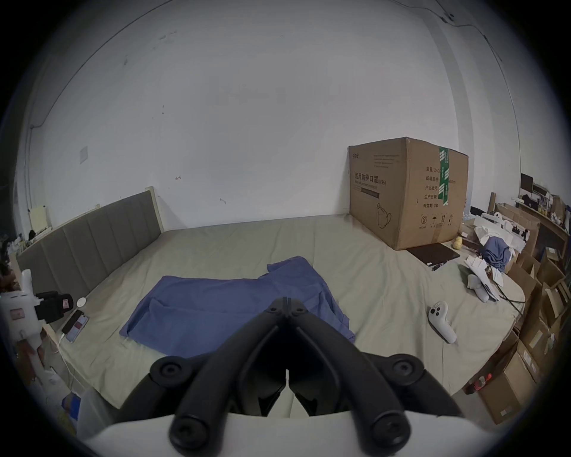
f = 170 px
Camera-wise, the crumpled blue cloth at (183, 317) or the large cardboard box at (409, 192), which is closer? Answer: The crumpled blue cloth
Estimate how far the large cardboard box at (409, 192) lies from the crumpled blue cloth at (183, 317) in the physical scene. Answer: 932 mm
